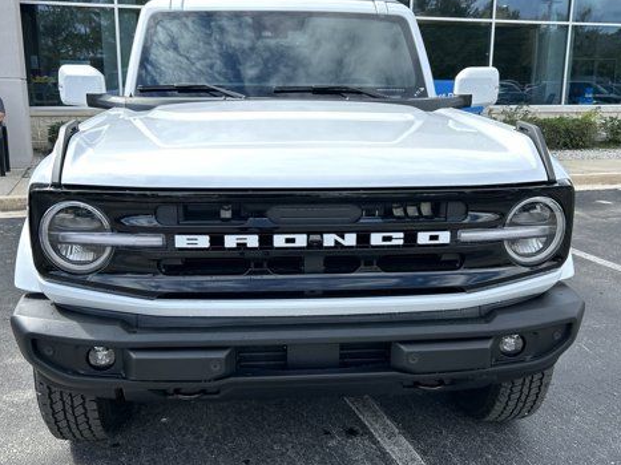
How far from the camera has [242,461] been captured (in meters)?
2.78

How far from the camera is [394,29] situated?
3935 millimetres

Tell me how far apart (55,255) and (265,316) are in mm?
734

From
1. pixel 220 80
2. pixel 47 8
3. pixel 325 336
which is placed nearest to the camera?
pixel 325 336

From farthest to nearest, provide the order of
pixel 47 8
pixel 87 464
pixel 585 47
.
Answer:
pixel 585 47
pixel 47 8
pixel 87 464

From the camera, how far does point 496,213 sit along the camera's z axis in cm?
229

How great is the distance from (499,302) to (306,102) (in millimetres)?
1473

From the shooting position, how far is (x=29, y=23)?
12.4 metres

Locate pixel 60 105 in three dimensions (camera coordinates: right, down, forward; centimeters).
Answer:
(-498, -253, 1285)

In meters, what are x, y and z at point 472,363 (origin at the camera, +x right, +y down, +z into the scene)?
(0.56, 0.45, 2.23)

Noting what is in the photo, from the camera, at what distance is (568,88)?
1571cm

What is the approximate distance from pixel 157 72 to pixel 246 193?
177 cm

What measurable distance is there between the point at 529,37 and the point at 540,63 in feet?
2.22

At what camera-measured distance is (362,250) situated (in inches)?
87.3

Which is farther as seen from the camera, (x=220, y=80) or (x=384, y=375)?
(x=220, y=80)

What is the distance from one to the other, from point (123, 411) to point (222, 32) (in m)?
2.14

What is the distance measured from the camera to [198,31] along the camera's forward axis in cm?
372

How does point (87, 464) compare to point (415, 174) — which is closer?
point (415, 174)

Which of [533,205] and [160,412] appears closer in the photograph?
[533,205]

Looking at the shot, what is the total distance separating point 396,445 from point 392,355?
2.91 feet

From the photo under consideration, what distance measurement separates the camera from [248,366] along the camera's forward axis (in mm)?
2203

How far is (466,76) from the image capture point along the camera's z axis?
12.8ft

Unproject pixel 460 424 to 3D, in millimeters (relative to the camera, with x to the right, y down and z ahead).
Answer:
(718, 918, 3090)
